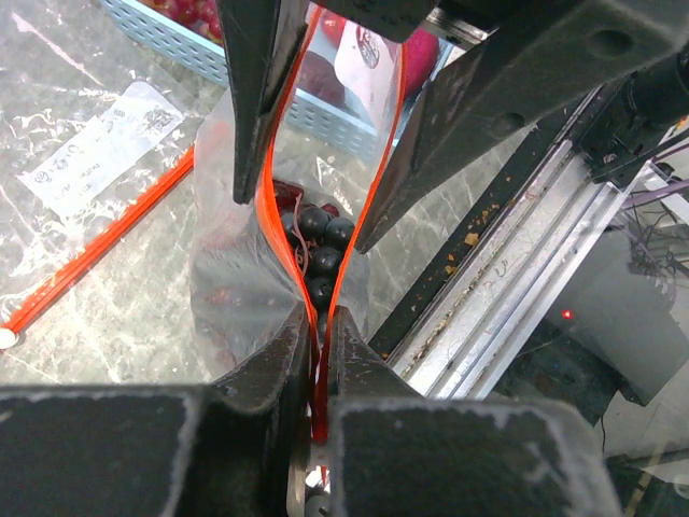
### What does the white label at [140, 119] measure across?
5.4 cm

### Length of the white label at [140, 119] (longest side)?
13.7 cm

### Tell me the distance from the viewpoint to the orange strip at [56, 285].
34.8 cm

